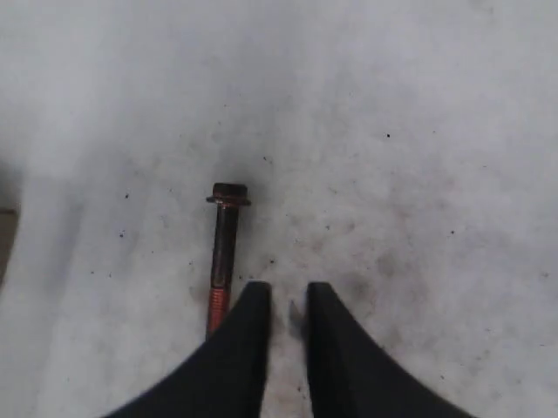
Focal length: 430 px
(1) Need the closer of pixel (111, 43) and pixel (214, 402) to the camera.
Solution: pixel (214, 402)
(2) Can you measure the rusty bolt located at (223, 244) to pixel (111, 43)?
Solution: about 11.0 centimeters
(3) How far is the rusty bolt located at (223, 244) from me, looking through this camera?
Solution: about 18.7 centimeters
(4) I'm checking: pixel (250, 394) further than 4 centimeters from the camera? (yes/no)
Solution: yes
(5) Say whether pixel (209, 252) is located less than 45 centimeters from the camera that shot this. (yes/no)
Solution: yes
